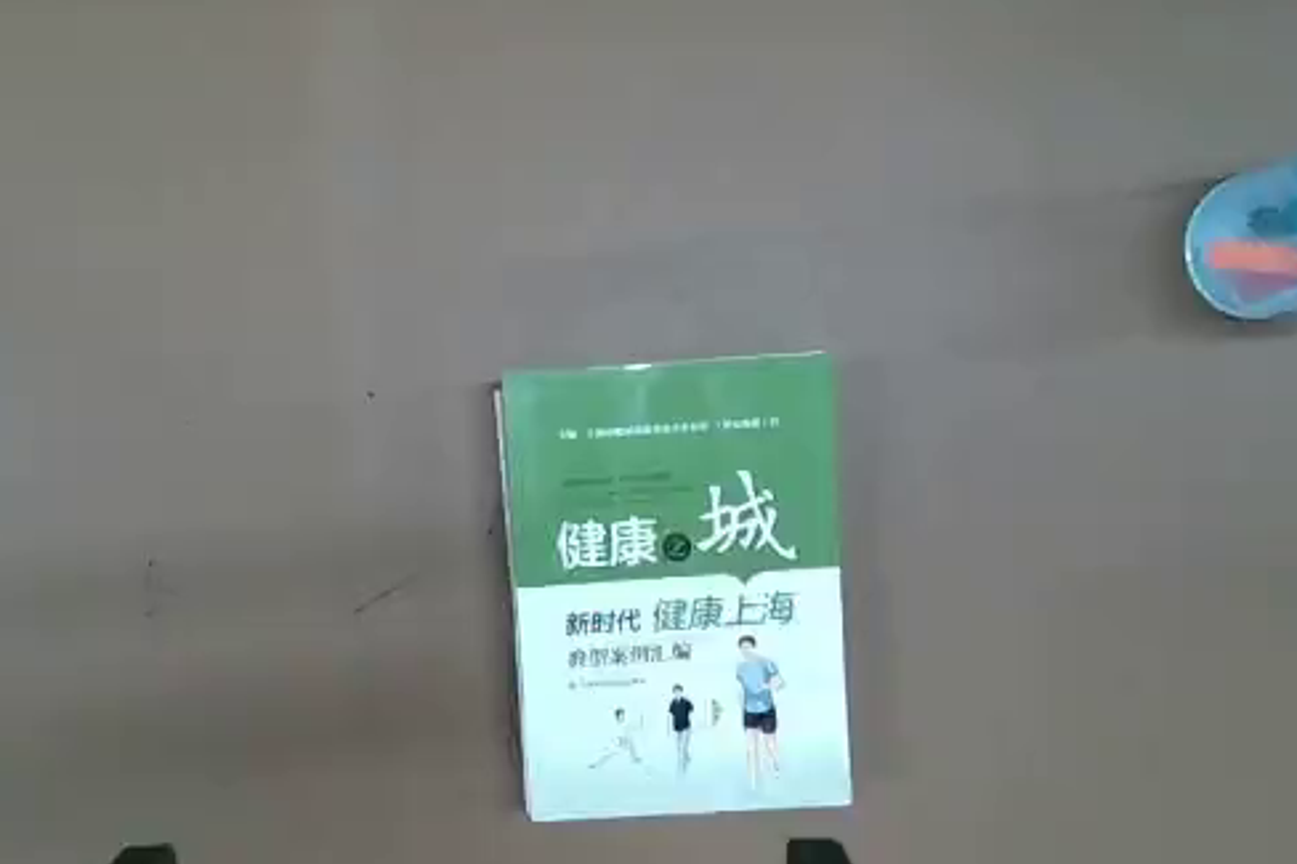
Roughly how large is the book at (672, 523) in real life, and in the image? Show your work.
Physical size ≈ 23.9 cm
Opposite edges: (664, 364), (687, 813)
Apparent size = √((687 - 664)² + (813 - 364)²) = 450 px
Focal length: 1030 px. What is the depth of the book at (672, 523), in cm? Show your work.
Depth = focal length · physical size / apparent size = 1030 · 23.9 / 450 = 54.7 cm
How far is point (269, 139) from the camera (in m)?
0.567
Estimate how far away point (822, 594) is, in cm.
54.6
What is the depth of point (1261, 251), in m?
0.535
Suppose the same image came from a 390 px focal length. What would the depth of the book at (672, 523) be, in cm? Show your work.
Depth = focal length · physical size / apparent size = 390 · 23.9 / 450 = 20.7 cm
